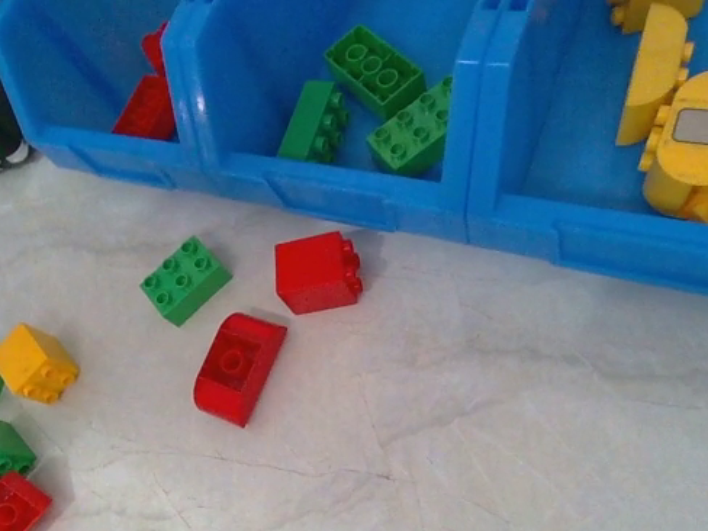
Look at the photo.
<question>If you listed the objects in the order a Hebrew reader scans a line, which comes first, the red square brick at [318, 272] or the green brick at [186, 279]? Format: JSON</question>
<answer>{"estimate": "the red square brick"}</answer>
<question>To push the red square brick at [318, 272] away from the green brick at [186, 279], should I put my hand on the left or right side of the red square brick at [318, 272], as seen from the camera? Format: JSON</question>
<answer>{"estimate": "left"}</answer>
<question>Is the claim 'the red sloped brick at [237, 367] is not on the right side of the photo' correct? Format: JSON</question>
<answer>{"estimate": "yes"}</answer>
